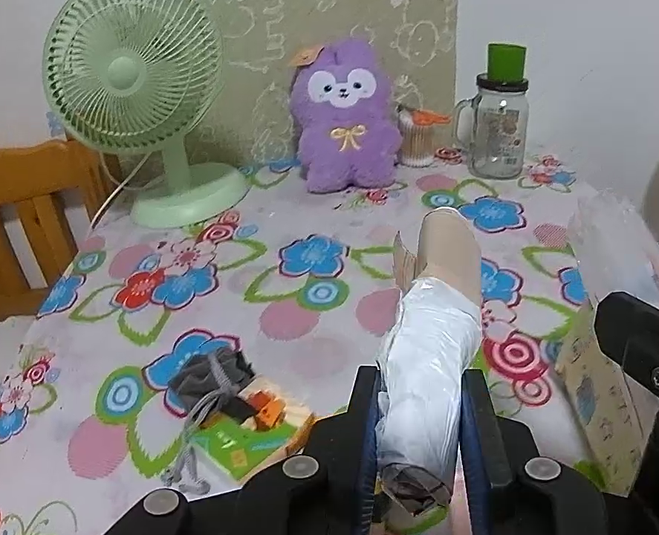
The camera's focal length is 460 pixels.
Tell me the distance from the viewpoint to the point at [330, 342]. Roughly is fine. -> Estimated at 38 cm.
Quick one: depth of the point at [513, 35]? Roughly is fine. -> I'd say 63 cm.
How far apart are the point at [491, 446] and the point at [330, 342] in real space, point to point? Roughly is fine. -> That's roughly 30 cm.
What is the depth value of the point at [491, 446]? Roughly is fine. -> The point at [491, 446] sits about 8 cm away.
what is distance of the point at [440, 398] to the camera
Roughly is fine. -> 10 cm or so.
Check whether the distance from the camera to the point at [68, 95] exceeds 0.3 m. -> yes
